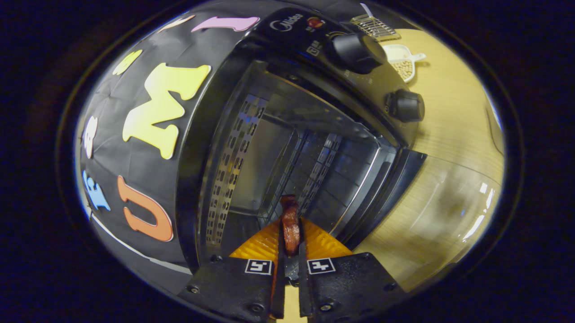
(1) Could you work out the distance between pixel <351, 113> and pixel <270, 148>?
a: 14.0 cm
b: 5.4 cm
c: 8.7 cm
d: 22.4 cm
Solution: d: 22.4 cm
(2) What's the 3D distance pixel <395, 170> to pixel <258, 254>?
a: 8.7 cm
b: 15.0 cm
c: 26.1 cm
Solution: b: 15.0 cm
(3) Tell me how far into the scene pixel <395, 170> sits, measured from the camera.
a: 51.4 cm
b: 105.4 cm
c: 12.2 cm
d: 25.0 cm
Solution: c: 12.2 cm
